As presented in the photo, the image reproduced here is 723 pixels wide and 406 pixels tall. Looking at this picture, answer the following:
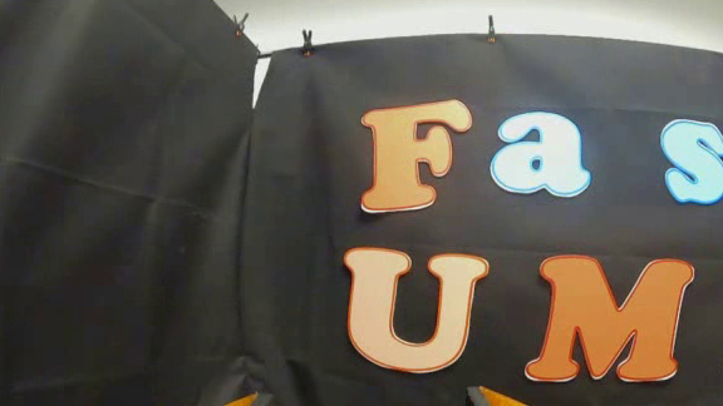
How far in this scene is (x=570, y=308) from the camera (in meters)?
0.731

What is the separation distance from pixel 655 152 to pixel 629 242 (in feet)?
0.844

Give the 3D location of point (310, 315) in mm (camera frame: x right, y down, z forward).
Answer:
(-133, 331, 1001)

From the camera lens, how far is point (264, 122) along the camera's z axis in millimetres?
1173

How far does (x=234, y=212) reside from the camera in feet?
3.475

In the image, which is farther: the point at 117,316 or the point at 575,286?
the point at 575,286

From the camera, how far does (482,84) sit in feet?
3.205

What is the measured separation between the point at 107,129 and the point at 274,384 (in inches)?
32.63

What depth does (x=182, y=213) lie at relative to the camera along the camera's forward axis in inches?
32.86

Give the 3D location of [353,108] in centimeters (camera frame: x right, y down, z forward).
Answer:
(-2.3, -30.4, 110.5)

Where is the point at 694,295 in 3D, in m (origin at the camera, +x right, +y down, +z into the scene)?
(0.742, 0.222, 0.643)

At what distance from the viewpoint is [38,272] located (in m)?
0.442

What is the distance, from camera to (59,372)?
440 mm

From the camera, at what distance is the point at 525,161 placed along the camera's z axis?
0.870 meters

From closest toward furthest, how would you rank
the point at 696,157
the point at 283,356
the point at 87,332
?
1. the point at 87,332
2. the point at 696,157
3. the point at 283,356

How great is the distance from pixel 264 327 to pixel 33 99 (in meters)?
0.840

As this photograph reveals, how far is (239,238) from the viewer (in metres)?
1.062

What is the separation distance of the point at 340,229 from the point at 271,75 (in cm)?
63.8

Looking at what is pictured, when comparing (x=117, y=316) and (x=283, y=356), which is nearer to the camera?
(x=117, y=316)

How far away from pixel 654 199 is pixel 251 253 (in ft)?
3.360

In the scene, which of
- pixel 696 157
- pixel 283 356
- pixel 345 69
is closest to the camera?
pixel 696 157

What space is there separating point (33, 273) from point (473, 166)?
2.999 ft
